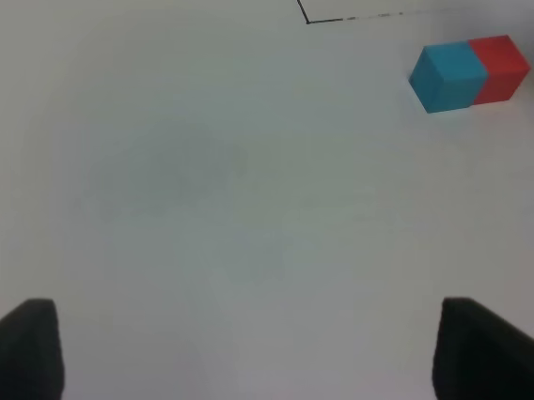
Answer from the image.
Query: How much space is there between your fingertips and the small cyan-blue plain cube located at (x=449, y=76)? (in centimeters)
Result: 37.3
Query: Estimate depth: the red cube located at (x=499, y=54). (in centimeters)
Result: 46.2
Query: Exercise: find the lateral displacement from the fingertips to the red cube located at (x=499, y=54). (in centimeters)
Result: 20.8 right
